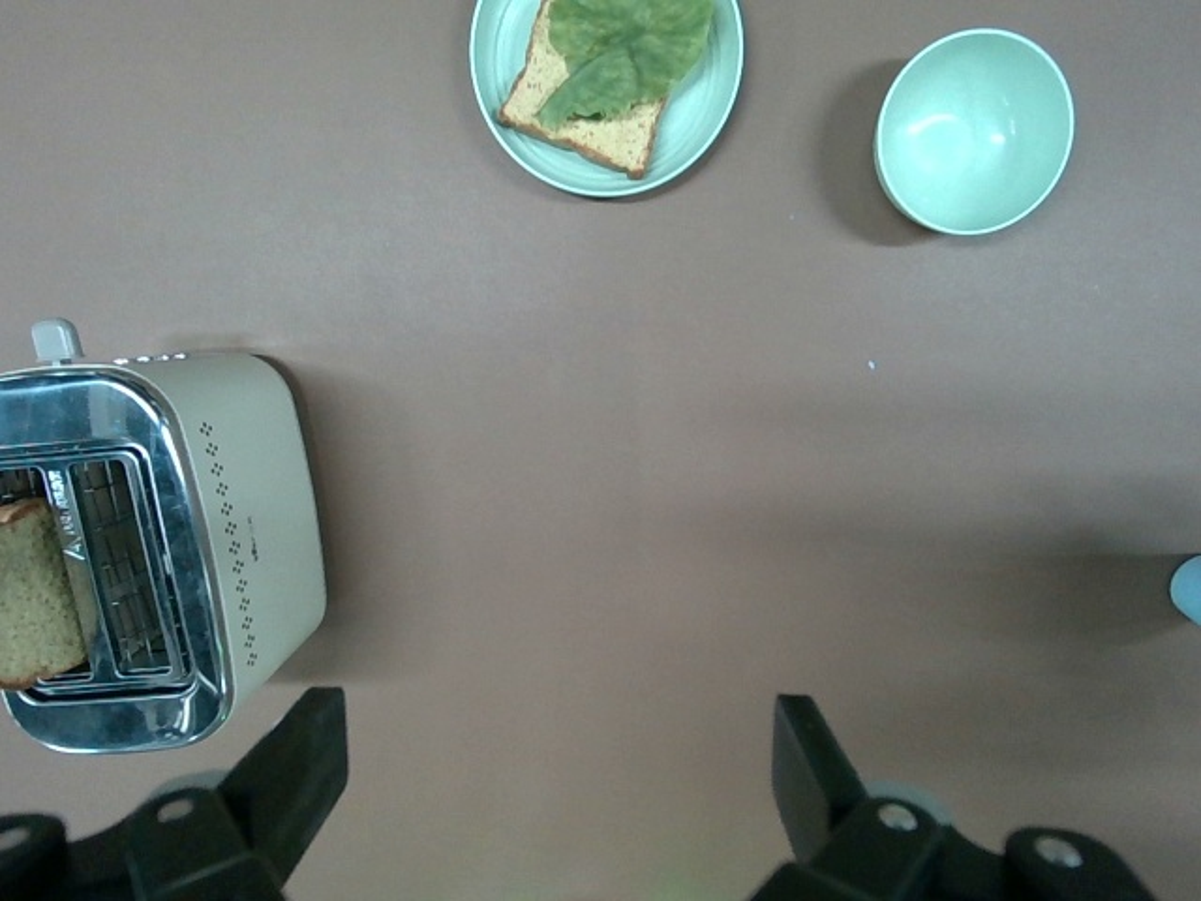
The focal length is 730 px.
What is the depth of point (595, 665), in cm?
63.6
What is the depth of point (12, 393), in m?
0.423
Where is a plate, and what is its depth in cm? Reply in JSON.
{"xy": [702, 89], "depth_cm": 53.6}
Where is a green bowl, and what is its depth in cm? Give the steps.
Pixel: (972, 130)
Endpoints: (877, 131), (1072, 131)
Size in the image = 1072 - 877 = 195 px
Real size ≈ 13.1 cm
Depth = focal length · real size / size in the image = 730 · 13.1 / 195 = 49.0 cm
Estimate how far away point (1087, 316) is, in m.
0.568
